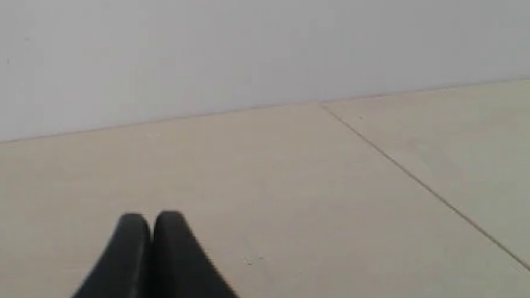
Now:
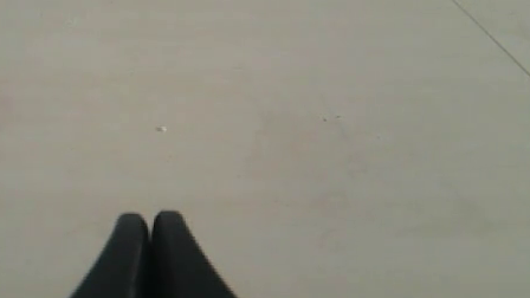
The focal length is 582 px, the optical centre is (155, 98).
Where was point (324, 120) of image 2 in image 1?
[248, 263]
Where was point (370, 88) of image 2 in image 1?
[286, 222]
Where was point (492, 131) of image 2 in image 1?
[400, 246]
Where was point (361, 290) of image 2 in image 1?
out of view
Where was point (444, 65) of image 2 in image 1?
[348, 188]
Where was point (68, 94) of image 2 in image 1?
out of view
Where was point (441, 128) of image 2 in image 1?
[355, 251]
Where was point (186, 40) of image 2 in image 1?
[110, 204]
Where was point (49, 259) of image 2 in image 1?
out of view
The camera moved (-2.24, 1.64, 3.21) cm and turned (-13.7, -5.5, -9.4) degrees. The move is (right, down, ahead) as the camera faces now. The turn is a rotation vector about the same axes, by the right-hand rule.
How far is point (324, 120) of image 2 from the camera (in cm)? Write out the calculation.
In image 1: (248, 263)
Lens distortion: small
With the camera's turn undone = (248, 263) rotated by (13.7, 5.5, 9.4) degrees = (285, 139)
Parallax in x = 285 - 324 = -39 px
Pixels from centre = 285 - 155 = 130 px
Depth = (focal length * move right - pixels from centre * move ahead) / parallax = (582 * (-2.24) - 130 * 3.21) / (-39) = (-1303.68 - 417.3) / (-39) = -1720.98 / (-39) = 44.1 cm
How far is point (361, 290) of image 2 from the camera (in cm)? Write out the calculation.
In image 1: out of view, so can't triangulate
Estimated depth ≈ 32.3 cm
